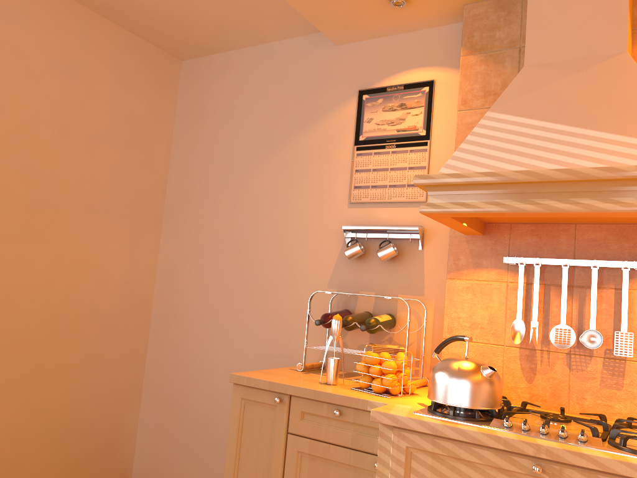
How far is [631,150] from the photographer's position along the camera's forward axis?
1.65m

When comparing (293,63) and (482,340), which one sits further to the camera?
(293,63)

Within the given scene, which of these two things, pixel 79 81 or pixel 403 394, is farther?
pixel 79 81

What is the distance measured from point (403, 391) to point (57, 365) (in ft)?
6.17

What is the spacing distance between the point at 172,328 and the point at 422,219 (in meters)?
1.71

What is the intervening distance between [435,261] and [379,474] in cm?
107

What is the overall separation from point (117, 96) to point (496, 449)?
2.76 m

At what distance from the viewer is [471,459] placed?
1.64 metres

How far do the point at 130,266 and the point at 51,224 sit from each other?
1.87 feet

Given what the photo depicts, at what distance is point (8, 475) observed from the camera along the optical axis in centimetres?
274

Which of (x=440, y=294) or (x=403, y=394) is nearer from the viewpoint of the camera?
(x=403, y=394)

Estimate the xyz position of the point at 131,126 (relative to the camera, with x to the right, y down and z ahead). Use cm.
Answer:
(-113, -68, 333)

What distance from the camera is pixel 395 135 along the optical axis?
9.05 ft

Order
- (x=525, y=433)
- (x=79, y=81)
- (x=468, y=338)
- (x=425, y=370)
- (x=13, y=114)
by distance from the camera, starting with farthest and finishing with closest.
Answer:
(x=79, y=81) → (x=13, y=114) → (x=425, y=370) → (x=468, y=338) → (x=525, y=433)

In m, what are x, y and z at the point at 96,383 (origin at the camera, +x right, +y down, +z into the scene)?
(-1.27, 0.82, 3.16)

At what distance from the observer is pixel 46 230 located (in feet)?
9.45

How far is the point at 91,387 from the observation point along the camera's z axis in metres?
3.13

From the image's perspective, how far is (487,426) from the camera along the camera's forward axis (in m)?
1.67

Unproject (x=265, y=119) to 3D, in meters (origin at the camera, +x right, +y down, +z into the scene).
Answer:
(-0.31, -0.69, 3.22)

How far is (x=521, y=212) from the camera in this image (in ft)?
5.68

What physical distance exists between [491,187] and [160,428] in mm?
2508

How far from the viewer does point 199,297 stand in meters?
3.30

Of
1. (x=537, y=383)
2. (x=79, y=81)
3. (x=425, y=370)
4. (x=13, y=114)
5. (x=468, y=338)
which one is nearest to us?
(x=468, y=338)
